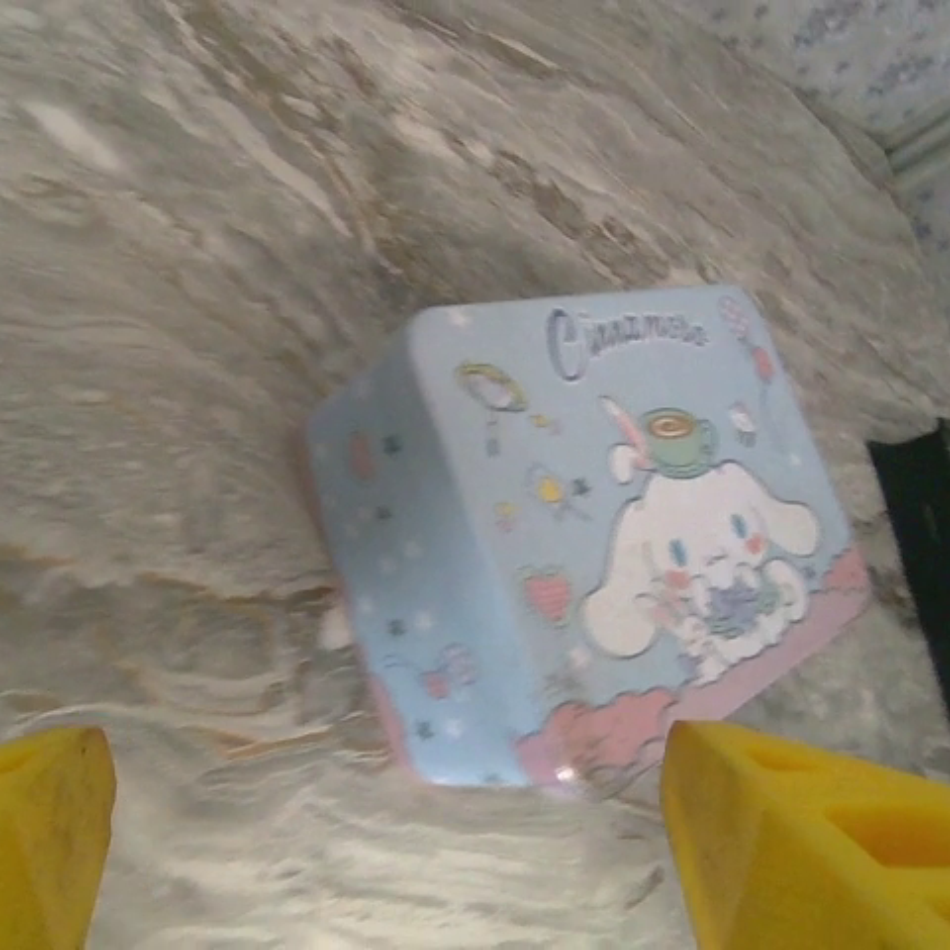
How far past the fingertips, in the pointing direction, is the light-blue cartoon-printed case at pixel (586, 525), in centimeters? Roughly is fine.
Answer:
11 centimeters
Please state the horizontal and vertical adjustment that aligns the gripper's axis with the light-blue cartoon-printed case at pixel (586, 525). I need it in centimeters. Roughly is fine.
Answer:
Right: 5 centimeters, down: 3 centimeters
